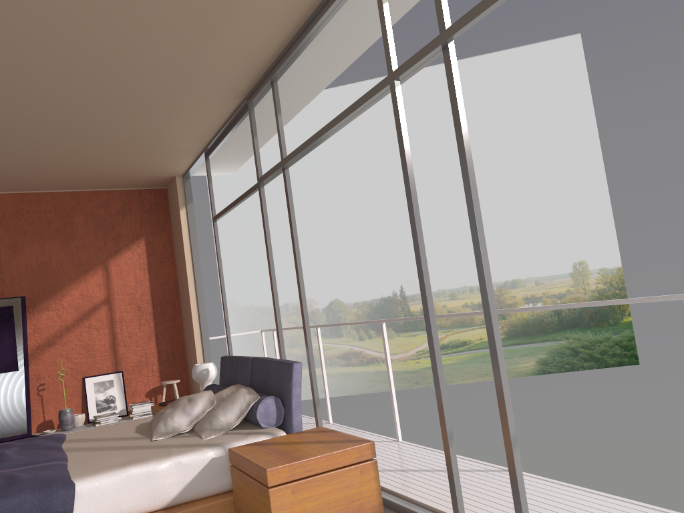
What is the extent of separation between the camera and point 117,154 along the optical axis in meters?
6.29

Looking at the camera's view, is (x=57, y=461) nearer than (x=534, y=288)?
Yes

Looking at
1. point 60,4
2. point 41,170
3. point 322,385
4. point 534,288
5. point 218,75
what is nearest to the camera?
point 60,4

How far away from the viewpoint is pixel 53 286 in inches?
285

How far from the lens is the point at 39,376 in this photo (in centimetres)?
702

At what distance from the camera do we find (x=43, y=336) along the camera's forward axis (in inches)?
280

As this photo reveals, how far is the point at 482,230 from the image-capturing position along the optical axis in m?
2.70

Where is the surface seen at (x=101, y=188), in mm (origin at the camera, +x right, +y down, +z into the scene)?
(-3070, -875, 7574)

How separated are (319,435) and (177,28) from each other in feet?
8.83

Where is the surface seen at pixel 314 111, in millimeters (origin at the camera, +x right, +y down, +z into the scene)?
(-1139, -6090, 24945)

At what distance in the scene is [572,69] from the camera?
74.6ft

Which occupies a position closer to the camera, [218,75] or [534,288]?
[218,75]

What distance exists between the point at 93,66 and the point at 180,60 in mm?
602

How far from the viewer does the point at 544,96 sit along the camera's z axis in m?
22.9

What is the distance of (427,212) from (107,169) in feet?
58.9

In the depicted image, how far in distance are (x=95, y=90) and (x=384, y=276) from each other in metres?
19.8

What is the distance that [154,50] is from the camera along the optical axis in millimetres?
4083

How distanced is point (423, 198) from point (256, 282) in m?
7.83

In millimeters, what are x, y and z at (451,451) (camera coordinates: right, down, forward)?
(546, 973, 2959)

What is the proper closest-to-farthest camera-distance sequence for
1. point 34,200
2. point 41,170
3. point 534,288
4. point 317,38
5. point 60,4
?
point 60,4 → point 317,38 → point 41,170 → point 34,200 → point 534,288

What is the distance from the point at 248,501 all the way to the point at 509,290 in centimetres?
2106

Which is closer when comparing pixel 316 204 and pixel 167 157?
pixel 167 157

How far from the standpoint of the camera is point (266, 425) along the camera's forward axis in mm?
3610
